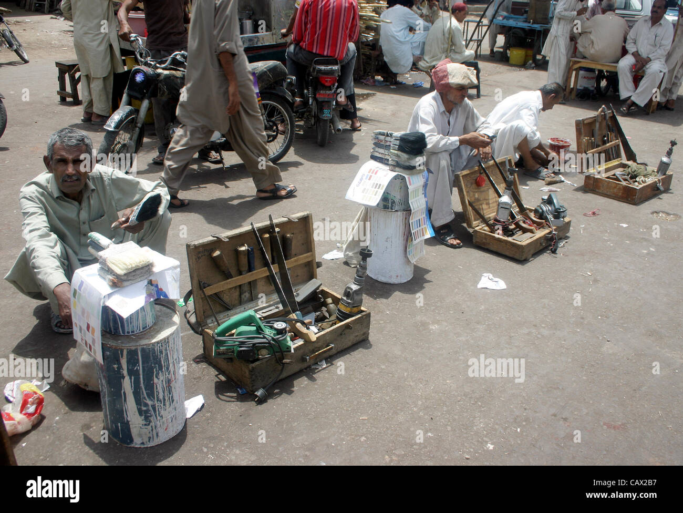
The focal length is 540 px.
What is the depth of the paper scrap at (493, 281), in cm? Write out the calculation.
Opposite edges: (477, 284), (506, 287)
Physical size across the line of sight ≈ 24.4 cm
Size in the image = √((506 - 477)² + (287 - 284)²) = 29 px
Depth = focal length × physical size / size in the image = 540 × 24.4 / 29 = 454.3 cm
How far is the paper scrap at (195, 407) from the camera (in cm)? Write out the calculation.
Opposite edges: (185, 410), (204, 401)
Physical size across the line of sight ≈ 11.8 cm
Size in the image = √((204 - 185)² + (410 - 401)²) = 21 px
Depth = focal length × physical size / size in the image = 540 × 11.8 / 21 = 303.4 cm
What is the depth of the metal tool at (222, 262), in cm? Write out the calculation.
Opposite edges: (214, 250), (229, 278)
Physical size across the line of sight ≈ 20.0 cm
Size in the image = √((229 - 214)² + (278 - 250)²) = 32 px
Depth = focal length × physical size / size in the image = 540 × 20.0 / 32 = 337.5 cm
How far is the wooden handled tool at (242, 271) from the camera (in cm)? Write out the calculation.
Opposite edges: (241, 244), (245, 304)
Physical size across the line of sight ≈ 38.2 cm
Size in the image = √((245 - 241)² + (304 - 244)²) = 60 px
Depth = focal length × physical size / size in the image = 540 × 38.2 / 60 = 343.8 cm
